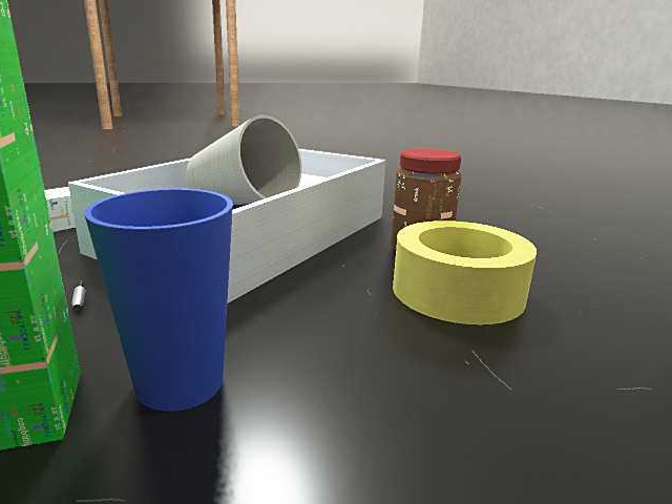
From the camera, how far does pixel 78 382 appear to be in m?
0.28

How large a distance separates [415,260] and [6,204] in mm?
277

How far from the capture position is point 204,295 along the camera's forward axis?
9.62 inches

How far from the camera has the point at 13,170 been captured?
201 millimetres

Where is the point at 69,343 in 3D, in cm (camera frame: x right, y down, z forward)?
(-15.8, 5.5, 27.2)

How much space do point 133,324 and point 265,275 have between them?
0.630ft

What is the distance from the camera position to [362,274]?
1.490ft

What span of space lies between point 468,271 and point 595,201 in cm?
48.2

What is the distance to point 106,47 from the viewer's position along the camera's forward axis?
159.7cm

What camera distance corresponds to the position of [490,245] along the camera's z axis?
434mm

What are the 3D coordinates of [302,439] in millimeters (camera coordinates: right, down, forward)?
(-18, 100, 252)

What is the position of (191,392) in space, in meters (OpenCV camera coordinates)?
(-0.082, 0.080, 0.265)

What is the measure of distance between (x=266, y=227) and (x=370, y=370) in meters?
0.16

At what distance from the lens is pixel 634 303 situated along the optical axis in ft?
1.38

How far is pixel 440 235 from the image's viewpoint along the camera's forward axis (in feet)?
1.46

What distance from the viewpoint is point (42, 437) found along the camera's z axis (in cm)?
23.7

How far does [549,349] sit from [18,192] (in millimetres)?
340
